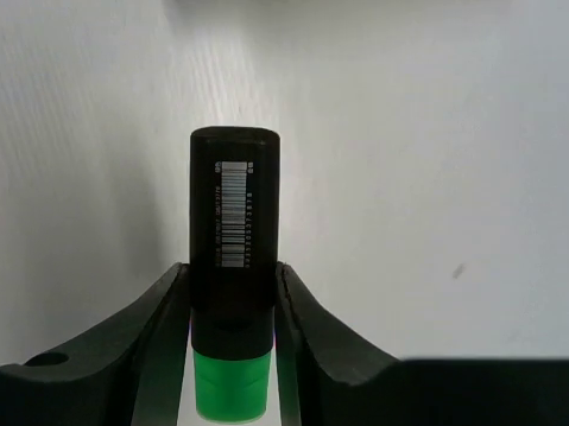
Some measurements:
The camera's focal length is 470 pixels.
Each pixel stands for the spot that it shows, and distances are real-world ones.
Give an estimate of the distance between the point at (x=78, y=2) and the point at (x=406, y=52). approximately 0.220 metres
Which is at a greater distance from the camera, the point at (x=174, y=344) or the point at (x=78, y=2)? the point at (x=78, y=2)
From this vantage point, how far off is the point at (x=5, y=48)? approximately 0.267 metres
